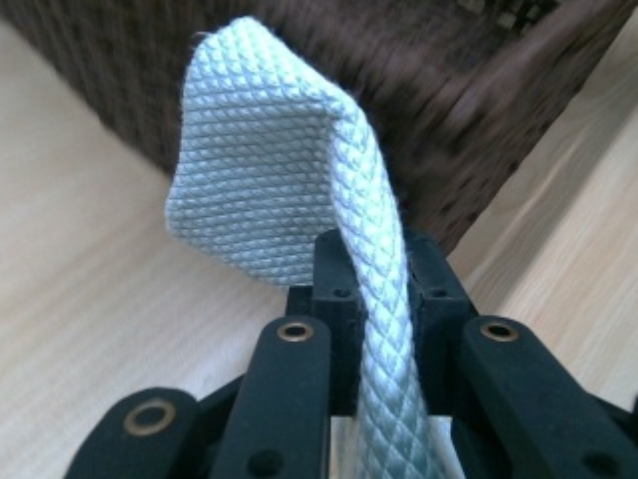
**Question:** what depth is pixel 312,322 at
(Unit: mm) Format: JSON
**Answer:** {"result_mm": 75}

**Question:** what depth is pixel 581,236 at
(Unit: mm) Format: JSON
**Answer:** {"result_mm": 222}

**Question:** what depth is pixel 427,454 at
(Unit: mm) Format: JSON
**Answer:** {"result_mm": 73}

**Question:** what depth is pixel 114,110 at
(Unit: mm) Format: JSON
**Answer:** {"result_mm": 217}

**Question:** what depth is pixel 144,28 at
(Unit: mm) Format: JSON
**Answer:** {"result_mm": 151}

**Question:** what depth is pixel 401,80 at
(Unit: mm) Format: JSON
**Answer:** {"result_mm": 102}

